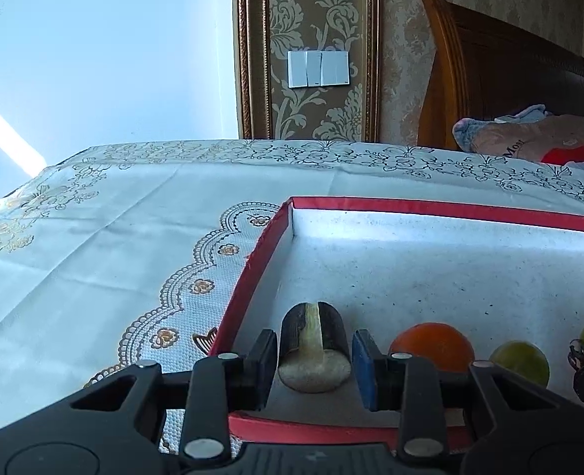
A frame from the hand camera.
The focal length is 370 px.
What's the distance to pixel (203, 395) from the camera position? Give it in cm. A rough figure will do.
8
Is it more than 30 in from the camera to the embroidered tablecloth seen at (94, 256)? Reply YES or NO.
NO
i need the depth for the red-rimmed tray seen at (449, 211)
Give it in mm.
280
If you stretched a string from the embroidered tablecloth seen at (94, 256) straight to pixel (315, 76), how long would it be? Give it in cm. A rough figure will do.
73
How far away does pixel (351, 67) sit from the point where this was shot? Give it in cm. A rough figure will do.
90
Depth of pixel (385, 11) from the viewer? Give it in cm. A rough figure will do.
93
